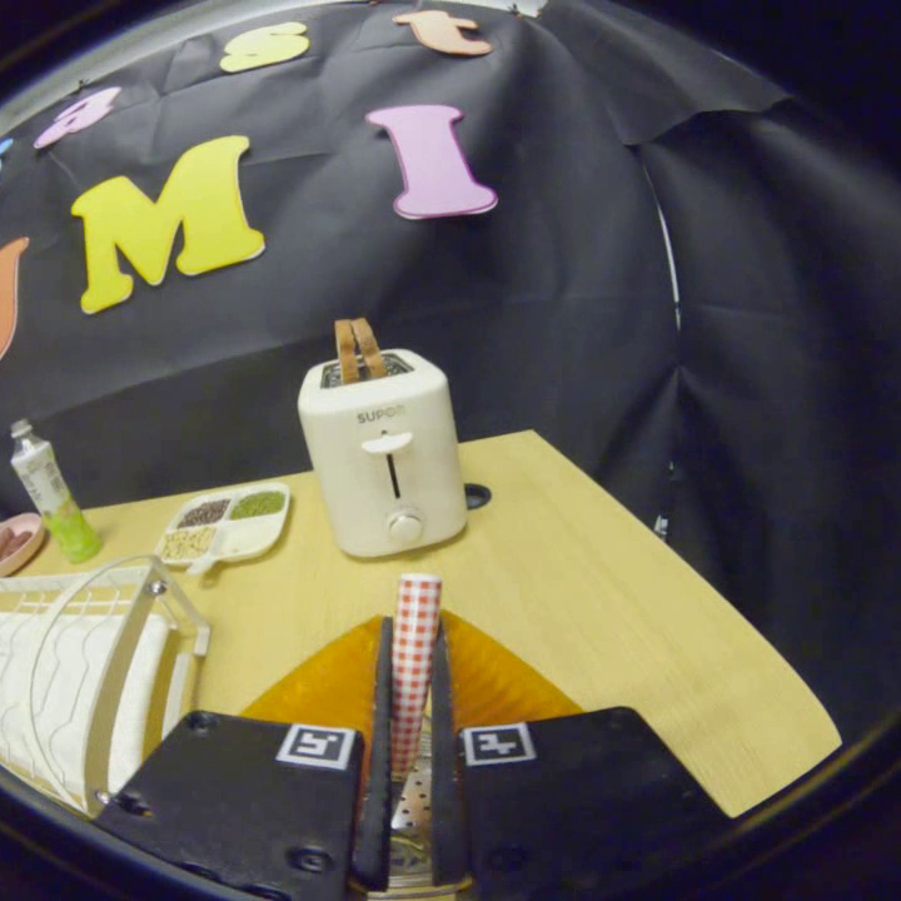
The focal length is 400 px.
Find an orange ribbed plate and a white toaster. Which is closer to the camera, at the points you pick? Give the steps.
Orange ribbed plate: at (319, 687), depth: about 9.0 cm
White toaster: at (383, 471), depth: about 31.7 cm
Depths: 9.0 < 31.7
Answer: orange ribbed plate
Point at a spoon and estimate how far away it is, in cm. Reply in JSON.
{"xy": [416, 626], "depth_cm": 11.5}
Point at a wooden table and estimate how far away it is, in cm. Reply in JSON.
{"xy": [626, 626], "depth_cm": 23.6}
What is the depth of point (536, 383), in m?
0.63
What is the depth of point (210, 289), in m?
0.50
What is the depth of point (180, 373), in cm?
54.3
